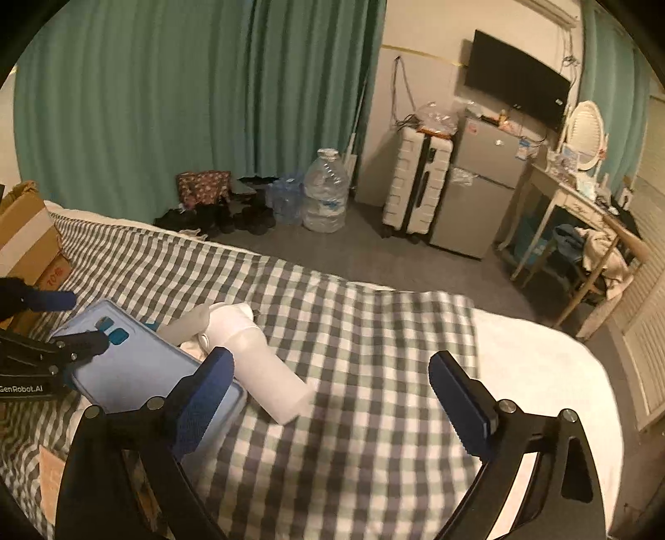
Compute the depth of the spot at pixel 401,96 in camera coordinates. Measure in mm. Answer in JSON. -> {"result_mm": 1238}
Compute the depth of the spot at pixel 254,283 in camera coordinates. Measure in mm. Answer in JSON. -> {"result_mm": 232}
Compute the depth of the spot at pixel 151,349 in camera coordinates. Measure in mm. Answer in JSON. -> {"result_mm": 141}
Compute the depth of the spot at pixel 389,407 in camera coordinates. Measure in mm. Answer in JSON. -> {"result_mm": 160}
